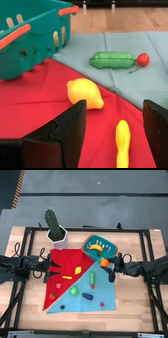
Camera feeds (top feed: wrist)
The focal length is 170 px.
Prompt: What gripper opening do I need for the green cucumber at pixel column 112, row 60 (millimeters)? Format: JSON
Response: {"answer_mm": 32}

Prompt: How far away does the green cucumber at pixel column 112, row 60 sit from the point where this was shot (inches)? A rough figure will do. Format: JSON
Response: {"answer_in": 12}

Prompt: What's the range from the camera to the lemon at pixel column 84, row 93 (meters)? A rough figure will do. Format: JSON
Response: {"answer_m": 0.23}

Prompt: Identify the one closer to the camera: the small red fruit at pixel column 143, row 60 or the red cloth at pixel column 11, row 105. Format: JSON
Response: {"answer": "red cloth"}

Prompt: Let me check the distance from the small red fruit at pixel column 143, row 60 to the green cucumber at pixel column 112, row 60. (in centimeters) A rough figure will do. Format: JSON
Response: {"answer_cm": 6}

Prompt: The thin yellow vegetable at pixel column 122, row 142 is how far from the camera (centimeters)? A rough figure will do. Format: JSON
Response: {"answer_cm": 19}

